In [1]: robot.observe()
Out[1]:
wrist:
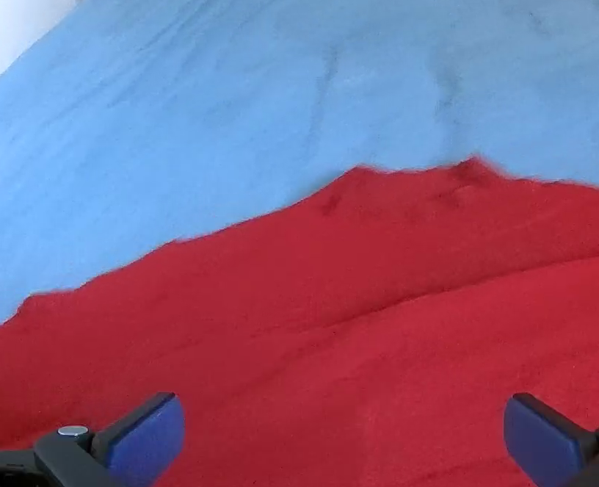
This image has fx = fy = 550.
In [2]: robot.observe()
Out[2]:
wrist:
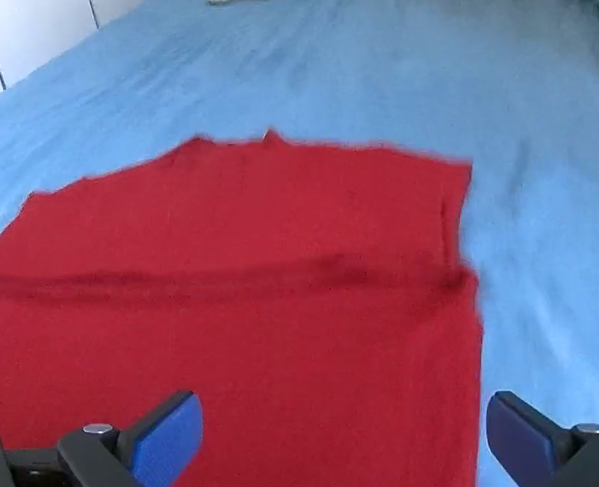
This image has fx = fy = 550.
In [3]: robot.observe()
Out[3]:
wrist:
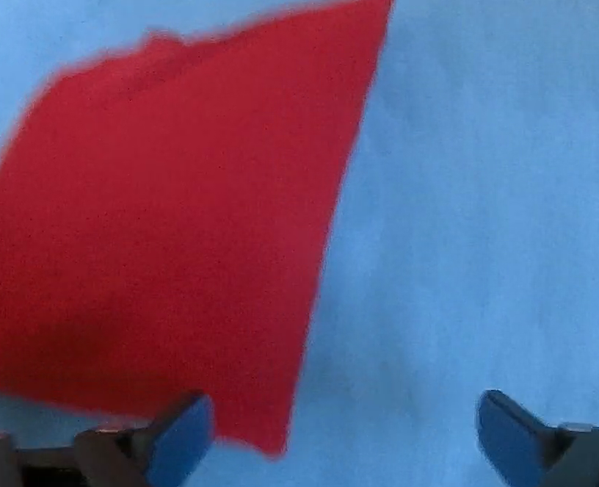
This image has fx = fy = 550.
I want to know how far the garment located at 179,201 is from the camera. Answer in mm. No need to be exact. 298 millimetres
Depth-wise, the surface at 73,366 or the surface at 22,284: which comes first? The surface at 73,366
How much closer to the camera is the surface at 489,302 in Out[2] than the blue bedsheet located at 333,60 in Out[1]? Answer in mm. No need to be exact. 219 millimetres
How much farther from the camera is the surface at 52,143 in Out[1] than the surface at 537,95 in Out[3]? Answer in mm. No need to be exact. 212 millimetres
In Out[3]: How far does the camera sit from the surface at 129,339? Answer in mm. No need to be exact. 247 millimetres
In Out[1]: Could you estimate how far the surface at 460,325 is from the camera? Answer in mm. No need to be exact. 267 millimetres
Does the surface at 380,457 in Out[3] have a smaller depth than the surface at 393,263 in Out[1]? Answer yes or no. Yes
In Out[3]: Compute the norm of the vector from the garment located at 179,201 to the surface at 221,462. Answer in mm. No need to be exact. 151 millimetres
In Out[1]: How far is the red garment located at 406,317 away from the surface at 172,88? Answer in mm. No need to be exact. 402 millimetres
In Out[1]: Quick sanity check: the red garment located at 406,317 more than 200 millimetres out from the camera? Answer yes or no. Yes
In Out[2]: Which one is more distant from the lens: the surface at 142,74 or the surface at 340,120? The surface at 142,74
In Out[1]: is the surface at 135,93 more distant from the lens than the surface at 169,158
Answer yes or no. Yes
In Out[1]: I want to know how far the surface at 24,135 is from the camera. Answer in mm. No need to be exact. 561 millimetres
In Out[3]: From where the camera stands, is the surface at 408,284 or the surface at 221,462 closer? The surface at 221,462
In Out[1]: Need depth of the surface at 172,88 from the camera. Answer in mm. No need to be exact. 563 millimetres
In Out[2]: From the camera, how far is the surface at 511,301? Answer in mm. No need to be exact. 315 millimetres
